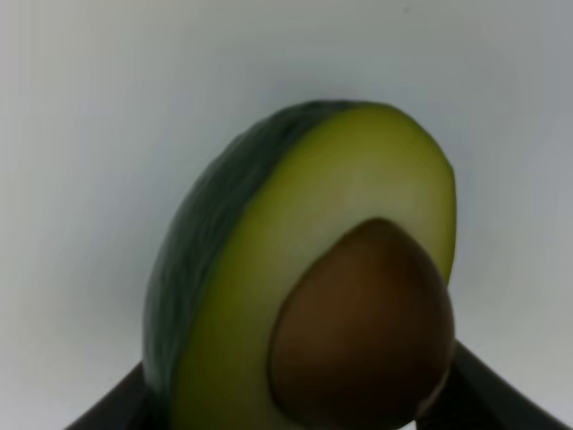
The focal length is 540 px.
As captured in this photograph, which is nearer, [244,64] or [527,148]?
[244,64]

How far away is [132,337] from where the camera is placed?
161 mm

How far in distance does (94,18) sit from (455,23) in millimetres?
98

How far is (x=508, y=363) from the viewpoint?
0.19 meters

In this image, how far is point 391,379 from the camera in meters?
0.09

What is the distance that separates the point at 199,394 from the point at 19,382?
9.7 cm

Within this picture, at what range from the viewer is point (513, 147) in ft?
0.56

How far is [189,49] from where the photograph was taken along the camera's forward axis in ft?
0.47

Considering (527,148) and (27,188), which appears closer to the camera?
(27,188)

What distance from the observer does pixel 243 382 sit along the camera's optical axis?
0.09m

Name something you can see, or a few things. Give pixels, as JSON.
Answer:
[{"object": "avocado", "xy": [313, 287]}]

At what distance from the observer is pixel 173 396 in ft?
0.28

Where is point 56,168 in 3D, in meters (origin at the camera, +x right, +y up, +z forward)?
(-0.062, 0.013, 0.145)

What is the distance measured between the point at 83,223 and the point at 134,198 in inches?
0.60

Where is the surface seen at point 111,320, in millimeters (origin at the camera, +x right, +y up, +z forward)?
(-52, -29, 159)

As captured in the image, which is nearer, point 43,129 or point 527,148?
point 43,129

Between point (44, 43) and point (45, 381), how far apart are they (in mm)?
94

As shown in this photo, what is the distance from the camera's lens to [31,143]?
142mm
